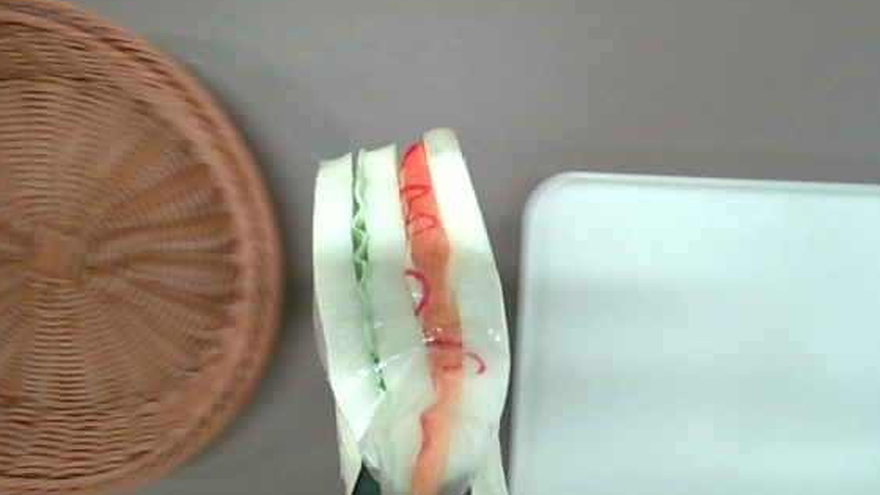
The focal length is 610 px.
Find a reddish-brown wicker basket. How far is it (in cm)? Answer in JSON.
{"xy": [121, 261], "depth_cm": 38.7}
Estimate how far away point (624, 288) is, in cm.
42.3
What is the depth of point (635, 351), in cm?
43.2
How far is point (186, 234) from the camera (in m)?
0.385
